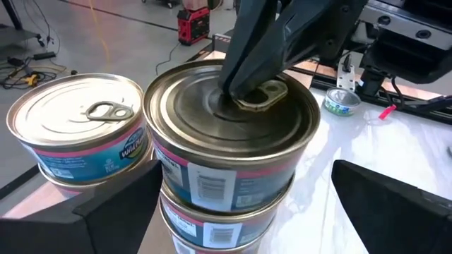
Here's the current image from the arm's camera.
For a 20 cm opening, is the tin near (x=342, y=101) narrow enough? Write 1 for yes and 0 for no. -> 1
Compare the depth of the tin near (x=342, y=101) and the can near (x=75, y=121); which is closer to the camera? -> the can
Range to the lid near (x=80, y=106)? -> 16.4 cm
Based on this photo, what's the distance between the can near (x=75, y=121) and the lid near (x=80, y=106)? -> 1.6 cm
